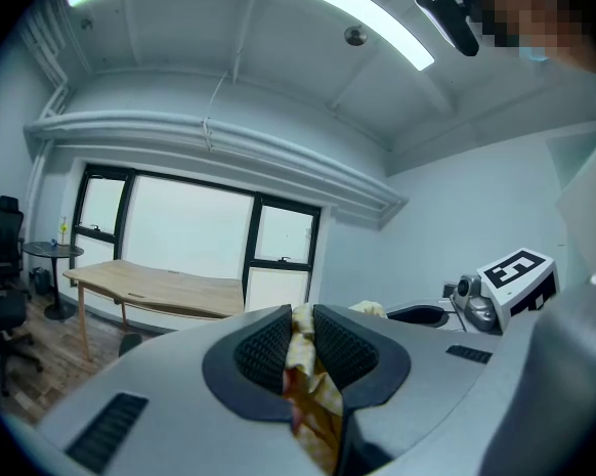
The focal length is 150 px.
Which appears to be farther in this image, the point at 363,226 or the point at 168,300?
the point at 363,226

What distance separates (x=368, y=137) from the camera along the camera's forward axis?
2306mm

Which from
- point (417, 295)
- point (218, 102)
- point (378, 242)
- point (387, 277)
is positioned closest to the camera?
point (218, 102)

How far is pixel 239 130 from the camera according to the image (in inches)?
43.27

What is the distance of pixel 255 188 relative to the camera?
1884 mm

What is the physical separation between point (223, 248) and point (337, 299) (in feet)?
5.843

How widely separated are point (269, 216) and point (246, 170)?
697 millimetres

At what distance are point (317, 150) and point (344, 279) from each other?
1.909 meters

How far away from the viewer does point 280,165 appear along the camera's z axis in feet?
5.318

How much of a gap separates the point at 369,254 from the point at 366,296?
0.732 meters

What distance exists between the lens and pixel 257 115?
5.195ft

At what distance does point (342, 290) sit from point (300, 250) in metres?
0.889

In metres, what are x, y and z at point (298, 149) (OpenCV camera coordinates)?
(0.003, -0.819, 1.312)

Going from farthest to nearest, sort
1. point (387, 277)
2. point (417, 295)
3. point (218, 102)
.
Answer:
point (387, 277) → point (417, 295) → point (218, 102)

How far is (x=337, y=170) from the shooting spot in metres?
1.538

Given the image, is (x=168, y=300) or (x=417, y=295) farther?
(x=417, y=295)

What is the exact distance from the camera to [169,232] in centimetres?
164.4

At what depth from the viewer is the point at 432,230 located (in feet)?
5.606

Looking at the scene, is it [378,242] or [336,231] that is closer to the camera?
[336,231]

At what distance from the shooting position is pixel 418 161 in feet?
6.325

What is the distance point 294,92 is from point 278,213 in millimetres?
1841

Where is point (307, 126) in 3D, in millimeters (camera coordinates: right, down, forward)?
(132, -1547, 1849)

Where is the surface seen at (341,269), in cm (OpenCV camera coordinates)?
(64.6, 47.6, 223.1)
